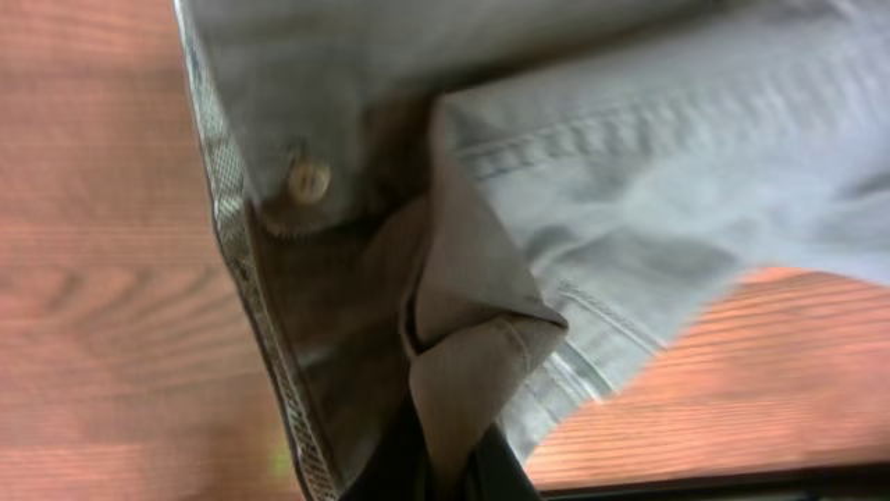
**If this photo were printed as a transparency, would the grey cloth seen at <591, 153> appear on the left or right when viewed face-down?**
left

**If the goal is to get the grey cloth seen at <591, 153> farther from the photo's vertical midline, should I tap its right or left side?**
left

